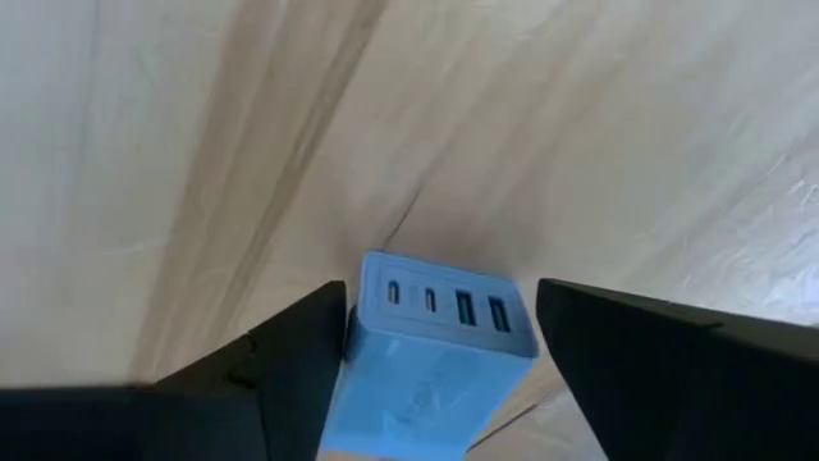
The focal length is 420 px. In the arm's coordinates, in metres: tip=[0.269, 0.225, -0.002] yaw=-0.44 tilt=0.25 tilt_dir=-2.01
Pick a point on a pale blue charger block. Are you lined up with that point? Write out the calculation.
Pale blue charger block: pixel (435, 359)
Going straight down, the gripper lands at: (447, 299)
Offset right in the picture ≈ -0.004 m
Offset up in the picture ≈ 0.001 m
Picture right, in the arm's axes = (cos(yaw), sin(yaw)) = (cos(-0.44), sin(-0.44)) = (0.905, -0.426)
Picture up, in the arm's axes = (-sin(yaw), cos(yaw)) = (0.426, 0.905)
Move = offset right × picture right + offset up × picture up = -0.004 × (0.905, -0.426) + 0.001 × (0.426, 0.905) = (-0.003, 0.003) m
Target = tip + move = (0.269, 0.225) + (-0.003, 0.003) = (0.266, 0.228) m
Distance to move = √((-0.003)² + 0.003²) = 0.004 m
Lined up (within 0.02 m)? 0.004 < 0.02, so yes
